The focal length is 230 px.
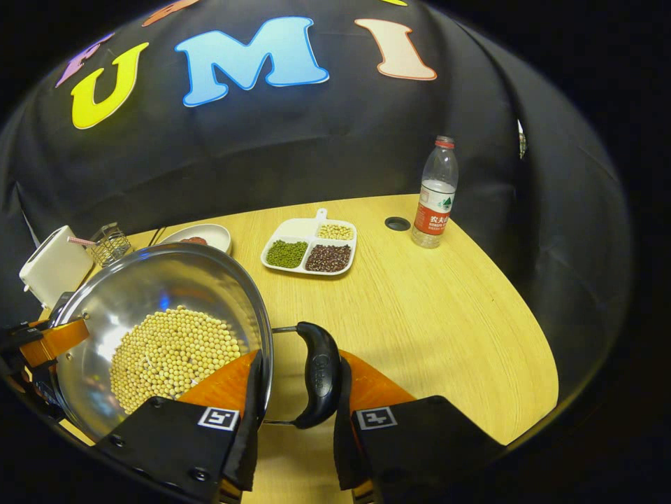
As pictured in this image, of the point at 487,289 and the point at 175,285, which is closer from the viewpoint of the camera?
the point at 175,285

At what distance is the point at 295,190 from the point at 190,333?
0.481m

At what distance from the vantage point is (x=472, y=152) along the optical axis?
53.4 cm

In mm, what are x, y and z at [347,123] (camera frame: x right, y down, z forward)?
(46, -362, 478)

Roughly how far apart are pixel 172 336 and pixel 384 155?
625 millimetres

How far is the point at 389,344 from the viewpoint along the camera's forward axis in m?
0.256

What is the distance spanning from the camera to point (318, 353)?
0.111m

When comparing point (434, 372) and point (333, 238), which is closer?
point (434, 372)

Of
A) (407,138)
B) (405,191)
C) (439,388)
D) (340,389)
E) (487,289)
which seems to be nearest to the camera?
(340,389)

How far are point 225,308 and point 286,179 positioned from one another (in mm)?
446

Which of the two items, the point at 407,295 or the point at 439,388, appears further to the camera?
the point at 407,295

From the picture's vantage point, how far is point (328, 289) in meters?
0.338

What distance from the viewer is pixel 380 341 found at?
261mm

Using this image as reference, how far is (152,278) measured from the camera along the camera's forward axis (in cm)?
20.1

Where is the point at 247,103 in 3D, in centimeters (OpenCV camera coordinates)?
(-18.7, -40.6, 39.2)

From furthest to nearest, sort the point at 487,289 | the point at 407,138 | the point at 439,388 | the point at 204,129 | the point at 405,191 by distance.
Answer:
1. the point at 405,191
2. the point at 407,138
3. the point at 204,129
4. the point at 487,289
5. the point at 439,388

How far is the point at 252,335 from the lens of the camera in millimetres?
164

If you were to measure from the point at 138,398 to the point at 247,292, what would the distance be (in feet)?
0.613

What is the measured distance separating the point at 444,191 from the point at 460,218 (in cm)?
41.4

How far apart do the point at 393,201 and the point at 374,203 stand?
0.200ft

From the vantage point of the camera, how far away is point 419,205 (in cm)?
38.7

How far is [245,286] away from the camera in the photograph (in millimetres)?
157

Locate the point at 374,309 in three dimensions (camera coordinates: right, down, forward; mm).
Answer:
(57, 91, 304)
